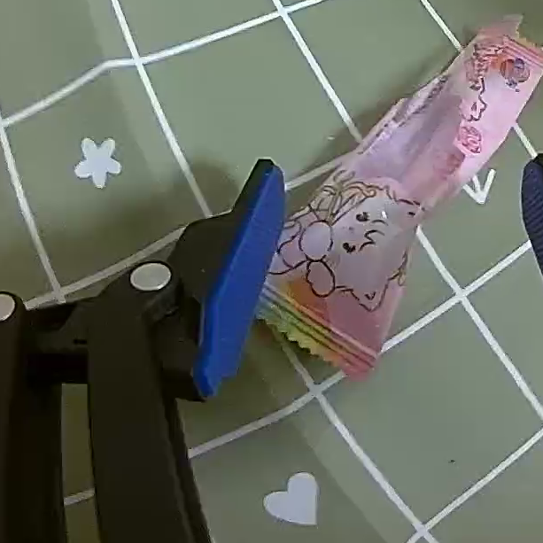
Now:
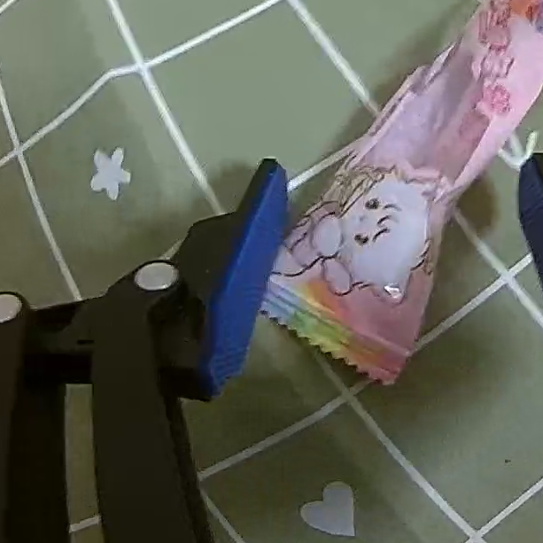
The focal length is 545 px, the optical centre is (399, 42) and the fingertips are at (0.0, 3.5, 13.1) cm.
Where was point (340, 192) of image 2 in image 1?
[329, 202]
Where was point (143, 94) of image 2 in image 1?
[138, 89]
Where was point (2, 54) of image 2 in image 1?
out of view
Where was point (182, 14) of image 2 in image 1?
[178, 16]
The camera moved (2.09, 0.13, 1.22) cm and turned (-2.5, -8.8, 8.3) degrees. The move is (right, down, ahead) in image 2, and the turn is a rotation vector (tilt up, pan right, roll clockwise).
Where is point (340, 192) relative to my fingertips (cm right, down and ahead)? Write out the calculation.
In image 1: (329, 202)
Lens distortion: small
Without the rotation = (329, 202) rotated by (2.5, 8.8, -8.3) degrees = (435, 178)
Disparity in x = 435 − 340 = 95 px
Pixels from centre = 435 − 399 = 36 px
Depth = (focal length × move right − pixels from centre × move ahead) / disparity = (545 × 2.09 − 36 × 1.22) / 95 = (1139.05 − 43.92) / 95 = 1095.13 / 95 = 11.5 cm
Right of the camera = (x − centre x) × depth / focal length = (340 − 399) × 11.5 / 545 = -1.2 cm
Down from the camera = (y − centre y) × depth / focal length = (192 − 42) × 11.5 / 545 = 3.2 cm
From the fingertips = (right, down, depth) − fingertips = (-1.2, 3.2, 11.5) − (0.0, 3.5, 13.1) = (-1.2, -0.3, -1.6) cm
Between the fingers? yes
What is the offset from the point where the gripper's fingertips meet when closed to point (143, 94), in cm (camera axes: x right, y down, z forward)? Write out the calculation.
In image 1: (138, 89)
Lens distortion: significant, but it mostly cancels in the depth
Without the rotation = (138, 89) rotated by (2.5, 8.8, -8.3) degrees = (242, 92)
Disparity in x = 242 − 143 = 99 px
Pixels from centre = 242 − 399 = -157 px
Depth = (focal length × move right − pixels from centre × move ahead) / disparity = (545 × 2.09 − (-157) × 1.22) / 99 = (1139.05 − (-191.54)) / 99 = 1330.59 / 99 = 13.4 cm
Right of the camera ≈ -6.9 cm
Down from the camera ≈ 1.4 cm
From the fingertips = (right, down, depth) − fingertips = (-6.9, 1.4, 13.4) − (0.0, 3.5, 13.1) = (-6.9, -2.1, 0.3) cm
Between the fingers? no
